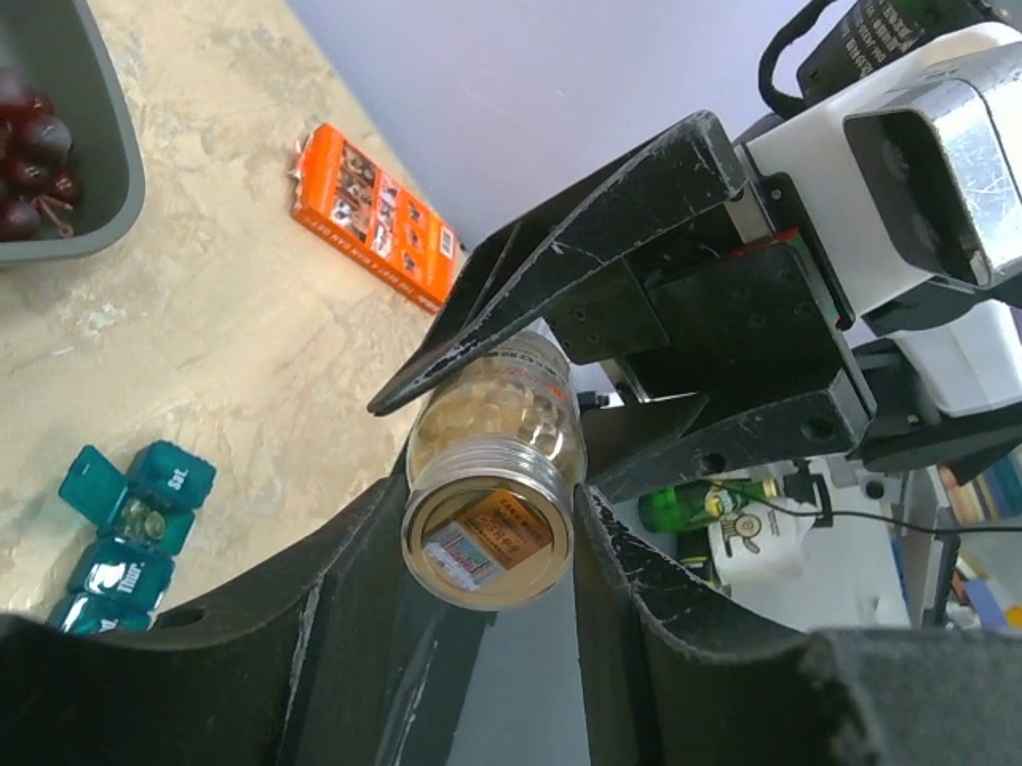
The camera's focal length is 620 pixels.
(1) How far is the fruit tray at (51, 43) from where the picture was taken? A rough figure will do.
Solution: 34 cm.
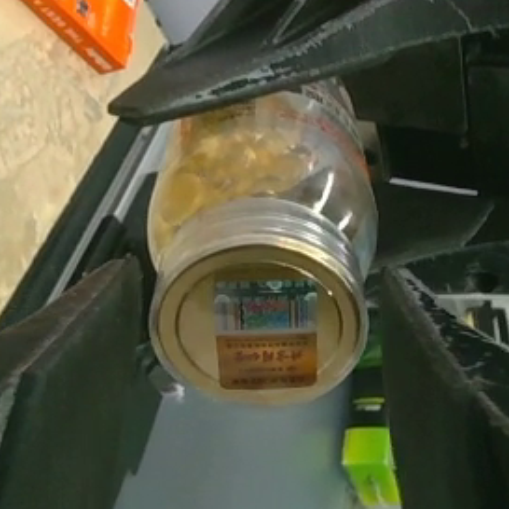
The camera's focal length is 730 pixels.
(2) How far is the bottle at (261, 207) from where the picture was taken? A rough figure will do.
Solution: 13 cm.
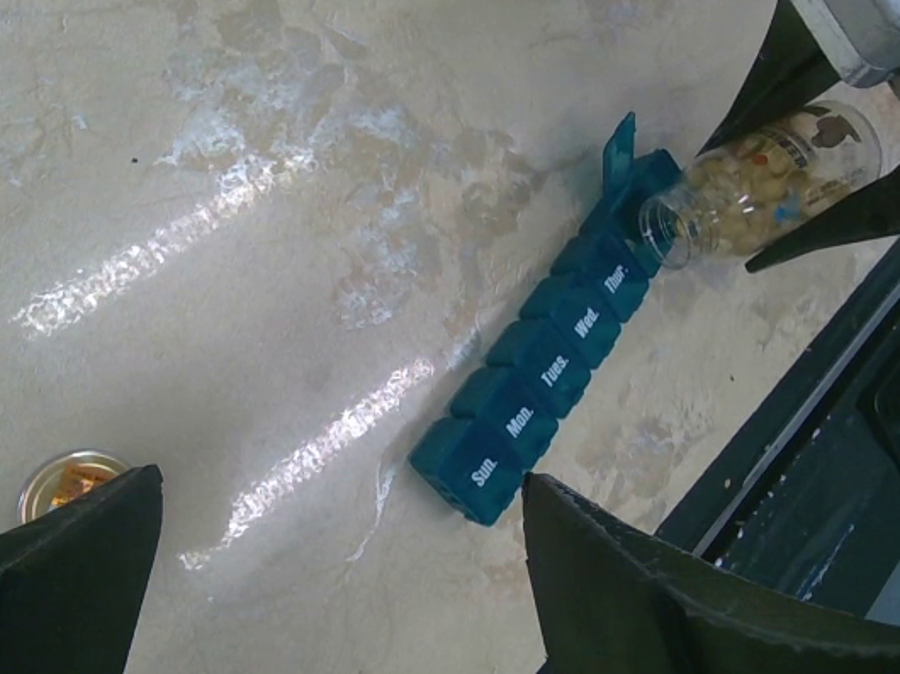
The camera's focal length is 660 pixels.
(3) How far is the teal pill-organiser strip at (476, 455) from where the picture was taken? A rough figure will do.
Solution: 26 cm.
